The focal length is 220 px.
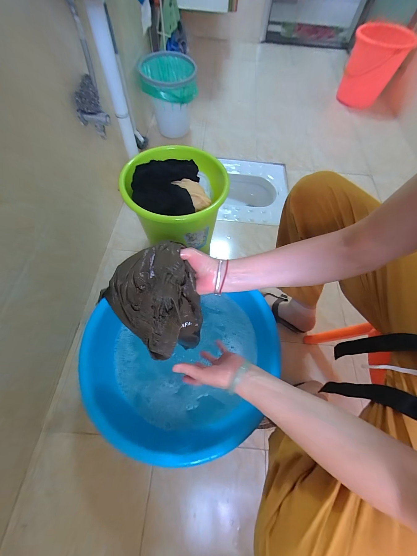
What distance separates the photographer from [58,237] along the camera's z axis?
2.025 ft

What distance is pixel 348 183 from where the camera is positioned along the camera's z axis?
416 mm

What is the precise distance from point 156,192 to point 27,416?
0.661 m

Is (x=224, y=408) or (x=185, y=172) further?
(x=185, y=172)

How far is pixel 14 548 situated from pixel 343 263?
0.921m

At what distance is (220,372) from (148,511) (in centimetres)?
47.7

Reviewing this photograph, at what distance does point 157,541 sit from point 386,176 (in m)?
1.683

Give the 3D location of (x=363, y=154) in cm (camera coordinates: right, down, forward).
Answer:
(95.9, -76.4, 134.2)

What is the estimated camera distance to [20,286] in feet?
1.654

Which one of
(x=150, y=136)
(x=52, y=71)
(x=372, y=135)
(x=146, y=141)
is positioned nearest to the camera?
(x=52, y=71)

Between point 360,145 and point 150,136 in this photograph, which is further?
point 360,145

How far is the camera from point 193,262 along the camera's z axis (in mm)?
378

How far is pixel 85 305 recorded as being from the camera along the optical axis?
29.42 inches

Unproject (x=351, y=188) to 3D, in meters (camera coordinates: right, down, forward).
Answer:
(0.276, -0.172, 0.416)

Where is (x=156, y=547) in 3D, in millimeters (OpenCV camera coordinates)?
(-120, 625, 503)

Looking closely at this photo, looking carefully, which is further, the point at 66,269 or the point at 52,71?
the point at 66,269

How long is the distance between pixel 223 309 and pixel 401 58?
5.925 feet

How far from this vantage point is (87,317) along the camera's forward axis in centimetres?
74.4

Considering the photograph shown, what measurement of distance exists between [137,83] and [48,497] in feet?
4.645

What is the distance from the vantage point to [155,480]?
569 millimetres

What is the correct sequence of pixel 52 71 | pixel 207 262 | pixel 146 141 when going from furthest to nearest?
pixel 146 141
pixel 52 71
pixel 207 262

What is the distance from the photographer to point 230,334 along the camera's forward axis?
2.161 feet

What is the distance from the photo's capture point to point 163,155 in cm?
70.9
